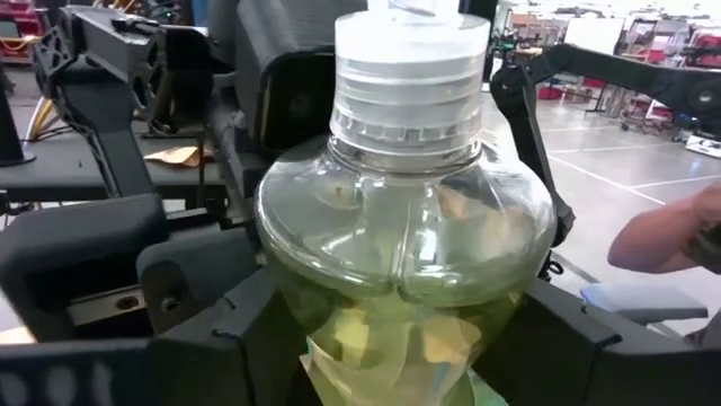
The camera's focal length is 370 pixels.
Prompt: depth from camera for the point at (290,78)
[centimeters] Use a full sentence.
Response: From where the picture was taken, the point at (290,78) is about 10.9 centimetres away.

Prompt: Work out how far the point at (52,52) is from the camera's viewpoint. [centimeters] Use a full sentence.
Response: Looking through the camera, the point at (52,52) is about 33.1 centimetres away.

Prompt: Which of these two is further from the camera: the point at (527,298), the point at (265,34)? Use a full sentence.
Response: Comparing the point at (527,298) with the point at (265,34), the object at greater depth is the point at (265,34).

